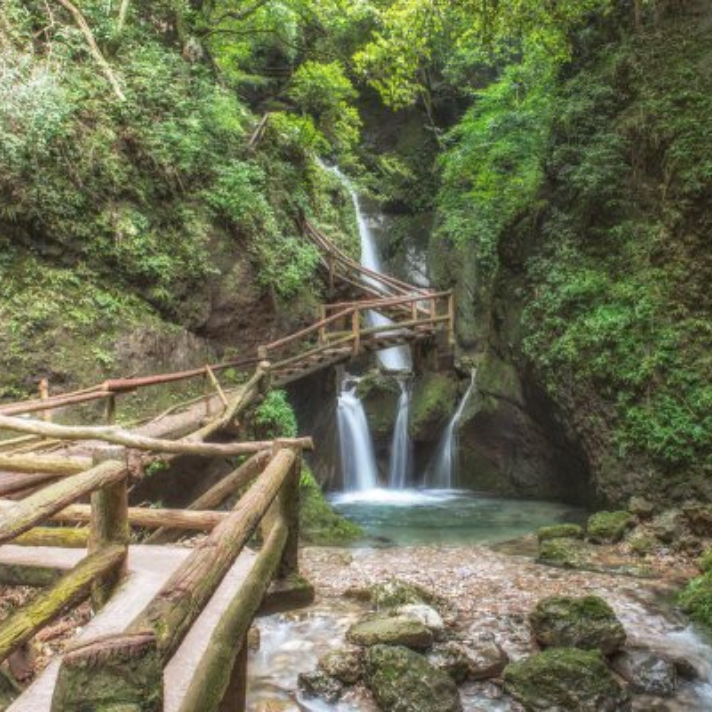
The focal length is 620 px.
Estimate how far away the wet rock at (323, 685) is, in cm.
526.6
